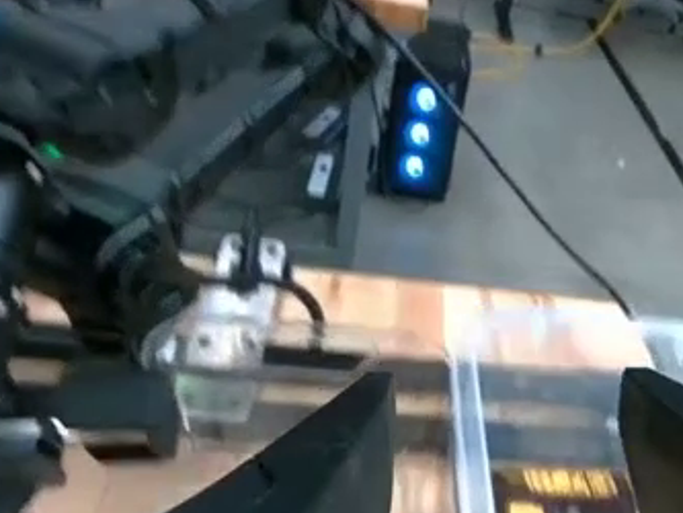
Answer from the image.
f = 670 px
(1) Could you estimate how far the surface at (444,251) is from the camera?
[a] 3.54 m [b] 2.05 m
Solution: b
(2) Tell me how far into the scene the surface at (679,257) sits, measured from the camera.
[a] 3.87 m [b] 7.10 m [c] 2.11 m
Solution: c
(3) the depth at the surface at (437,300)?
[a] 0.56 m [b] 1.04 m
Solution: a
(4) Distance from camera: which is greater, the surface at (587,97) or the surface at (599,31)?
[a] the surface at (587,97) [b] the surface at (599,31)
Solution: b
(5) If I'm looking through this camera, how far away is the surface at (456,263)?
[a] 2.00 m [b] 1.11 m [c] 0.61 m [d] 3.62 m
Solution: a
